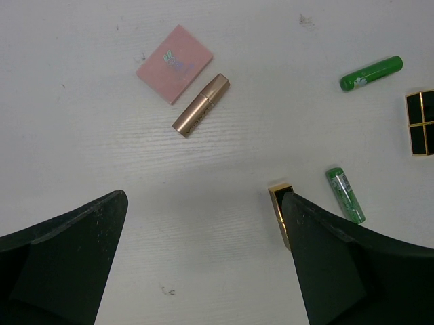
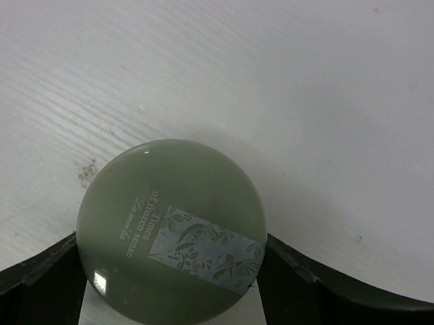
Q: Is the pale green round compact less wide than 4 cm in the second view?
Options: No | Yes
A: No
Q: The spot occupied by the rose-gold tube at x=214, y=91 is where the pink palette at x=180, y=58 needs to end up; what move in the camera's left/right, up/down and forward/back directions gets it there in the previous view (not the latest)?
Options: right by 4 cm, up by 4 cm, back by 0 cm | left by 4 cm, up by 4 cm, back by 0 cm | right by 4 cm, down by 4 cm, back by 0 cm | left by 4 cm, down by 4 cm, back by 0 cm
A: right by 4 cm, down by 4 cm, back by 0 cm
